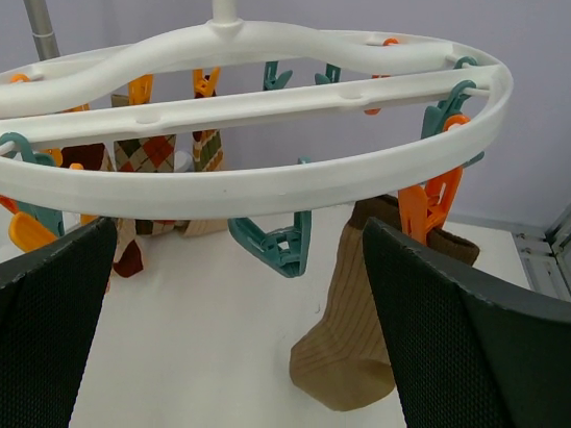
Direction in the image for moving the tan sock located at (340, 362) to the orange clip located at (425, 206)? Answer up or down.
up
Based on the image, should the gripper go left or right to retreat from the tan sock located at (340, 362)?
left
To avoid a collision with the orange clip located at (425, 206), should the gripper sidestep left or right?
left
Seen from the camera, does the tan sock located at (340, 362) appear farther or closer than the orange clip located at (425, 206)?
farther
